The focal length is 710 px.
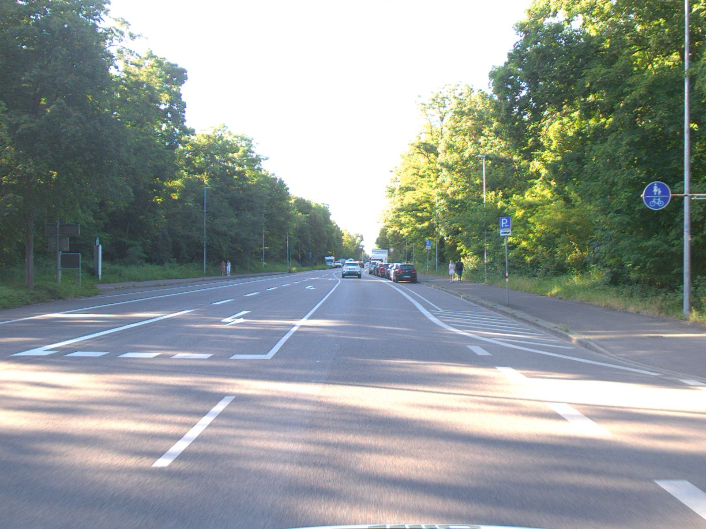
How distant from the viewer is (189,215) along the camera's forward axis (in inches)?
2974

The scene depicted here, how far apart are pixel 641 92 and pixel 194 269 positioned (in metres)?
56.5

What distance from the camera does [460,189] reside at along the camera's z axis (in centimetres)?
6345

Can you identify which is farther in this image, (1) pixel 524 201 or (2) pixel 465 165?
(2) pixel 465 165

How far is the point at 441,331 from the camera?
16.4 metres

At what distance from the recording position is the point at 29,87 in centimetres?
2744

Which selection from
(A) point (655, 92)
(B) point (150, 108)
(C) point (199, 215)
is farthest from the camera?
(C) point (199, 215)

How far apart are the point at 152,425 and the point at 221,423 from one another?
2.05ft

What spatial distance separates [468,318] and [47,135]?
15.6 meters

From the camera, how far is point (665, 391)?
8729 millimetres

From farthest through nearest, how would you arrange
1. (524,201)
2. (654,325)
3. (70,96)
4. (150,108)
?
(150,108) → (524,201) → (70,96) → (654,325)

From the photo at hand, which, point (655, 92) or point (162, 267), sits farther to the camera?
point (162, 267)

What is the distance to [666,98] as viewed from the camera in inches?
806

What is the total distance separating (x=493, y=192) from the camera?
49141mm

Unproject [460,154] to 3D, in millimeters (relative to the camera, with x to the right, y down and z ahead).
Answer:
(9857, -9700, 65197)

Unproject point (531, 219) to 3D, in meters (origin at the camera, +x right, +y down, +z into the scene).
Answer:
(9.71, -2.35, 38.47)

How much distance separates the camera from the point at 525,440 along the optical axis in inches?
249

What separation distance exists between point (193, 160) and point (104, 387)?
73.8 m

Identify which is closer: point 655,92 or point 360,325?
point 360,325

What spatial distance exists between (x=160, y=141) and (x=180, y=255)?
15.7 meters

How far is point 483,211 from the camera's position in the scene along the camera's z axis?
50.1 m

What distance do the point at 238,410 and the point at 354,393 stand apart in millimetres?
1563

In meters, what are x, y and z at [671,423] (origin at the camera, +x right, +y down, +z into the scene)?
(3.16, 1.51, 6.93)
